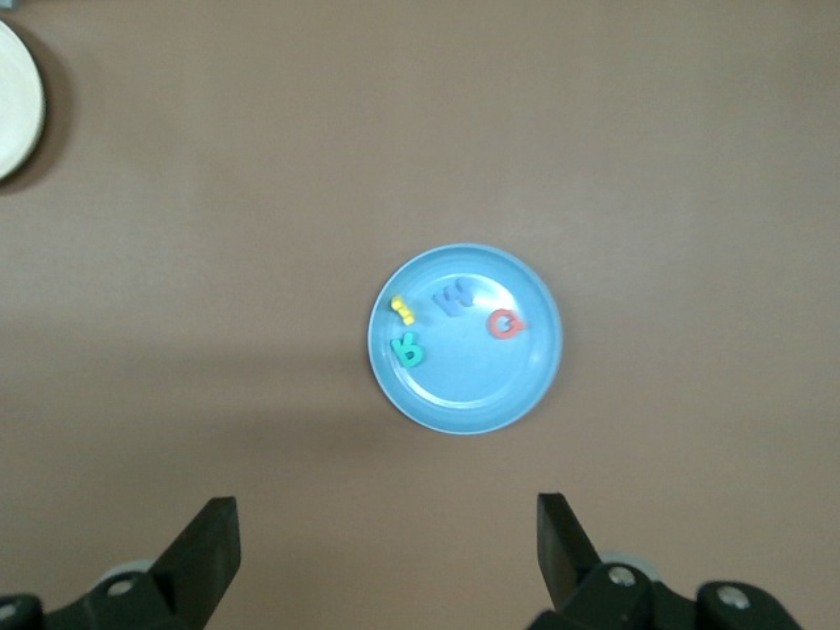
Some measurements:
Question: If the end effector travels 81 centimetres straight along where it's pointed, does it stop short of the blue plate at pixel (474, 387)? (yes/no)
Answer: No

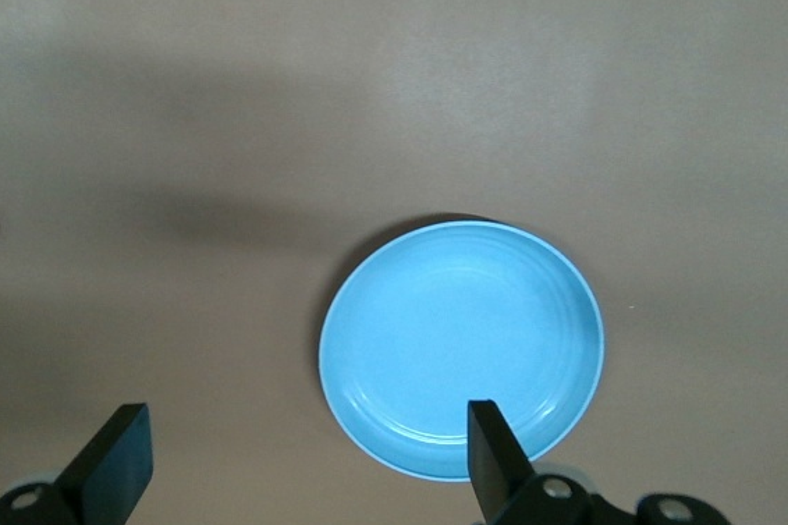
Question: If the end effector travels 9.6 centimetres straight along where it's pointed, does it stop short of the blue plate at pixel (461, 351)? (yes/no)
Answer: Yes

